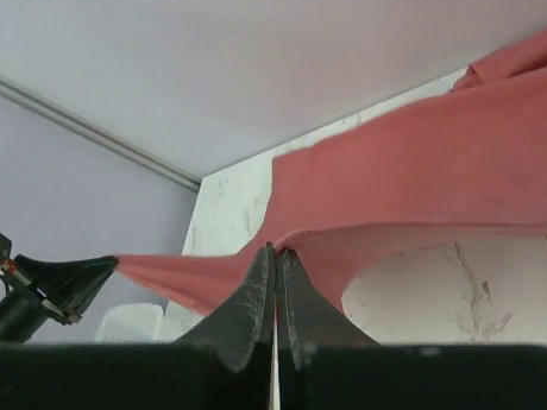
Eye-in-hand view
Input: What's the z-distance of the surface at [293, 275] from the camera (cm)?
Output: 11.7 centimetres
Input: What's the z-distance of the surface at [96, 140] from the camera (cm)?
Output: 100.7 centimetres
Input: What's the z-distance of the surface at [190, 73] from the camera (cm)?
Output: 77.0 centimetres
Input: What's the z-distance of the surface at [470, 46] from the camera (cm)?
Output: 60.3 centimetres
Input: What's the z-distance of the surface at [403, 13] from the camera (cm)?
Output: 57.6 centimetres
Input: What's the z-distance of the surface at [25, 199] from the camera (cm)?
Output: 90.9 centimetres
